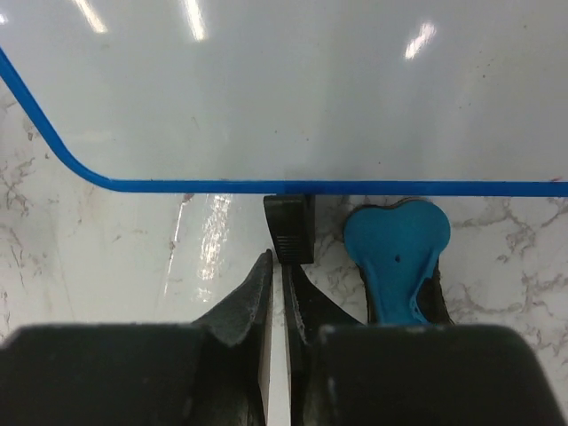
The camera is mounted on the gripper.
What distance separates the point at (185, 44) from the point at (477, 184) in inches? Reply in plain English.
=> Somewhere around 5.3 in.
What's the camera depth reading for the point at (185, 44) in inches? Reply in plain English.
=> Around 5.8 in.
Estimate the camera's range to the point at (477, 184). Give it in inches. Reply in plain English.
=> Roughly 5.4 in.
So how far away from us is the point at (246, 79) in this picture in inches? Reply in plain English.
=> About 5.7 in.
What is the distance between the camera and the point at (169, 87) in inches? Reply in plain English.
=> Roughly 6.0 in.
